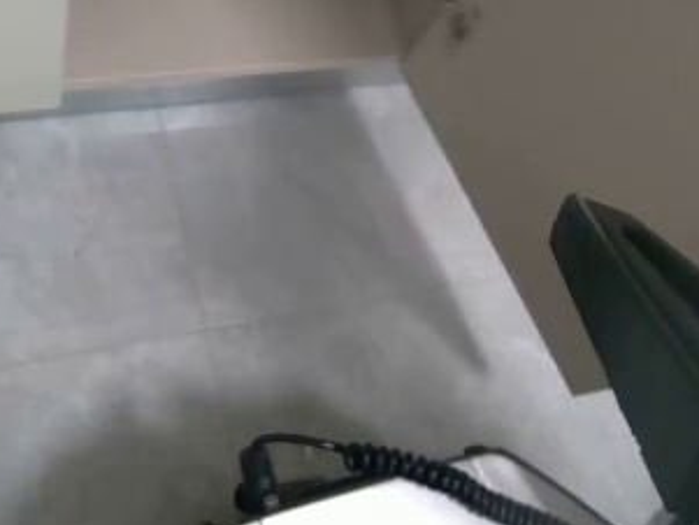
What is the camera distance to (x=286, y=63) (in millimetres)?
761

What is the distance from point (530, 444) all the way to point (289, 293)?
324 millimetres

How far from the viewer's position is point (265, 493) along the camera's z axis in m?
0.549

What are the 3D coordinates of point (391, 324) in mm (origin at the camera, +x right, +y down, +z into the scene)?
(41, 68, 869)

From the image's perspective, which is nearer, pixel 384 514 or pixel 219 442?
pixel 384 514

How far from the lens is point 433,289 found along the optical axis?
2.969 ft

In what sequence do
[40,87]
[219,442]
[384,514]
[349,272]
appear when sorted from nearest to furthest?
1. [384,514]
2. [40,87]
3. [219,442]
4. [349,272]

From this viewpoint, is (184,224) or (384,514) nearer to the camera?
(384,514)

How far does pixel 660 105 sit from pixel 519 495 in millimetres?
305

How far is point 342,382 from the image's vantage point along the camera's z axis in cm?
82.4

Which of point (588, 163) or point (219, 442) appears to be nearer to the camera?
point (588, 163)

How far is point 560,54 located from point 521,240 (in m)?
0.172

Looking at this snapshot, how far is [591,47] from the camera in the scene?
0.621 meters

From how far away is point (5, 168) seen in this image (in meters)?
0.739

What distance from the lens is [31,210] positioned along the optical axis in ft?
2.423

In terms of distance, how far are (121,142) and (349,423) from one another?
0.390 meters

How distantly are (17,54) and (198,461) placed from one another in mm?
416

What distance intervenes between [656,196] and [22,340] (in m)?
0.564

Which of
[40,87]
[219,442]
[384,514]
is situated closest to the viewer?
[384,514]

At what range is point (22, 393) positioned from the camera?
687mm

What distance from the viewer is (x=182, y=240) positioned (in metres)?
0.797

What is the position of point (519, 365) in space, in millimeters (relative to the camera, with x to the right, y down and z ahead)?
(189, 119, 923)

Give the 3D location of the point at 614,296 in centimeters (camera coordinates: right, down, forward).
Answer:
(3.7, 0.5, 11.7)
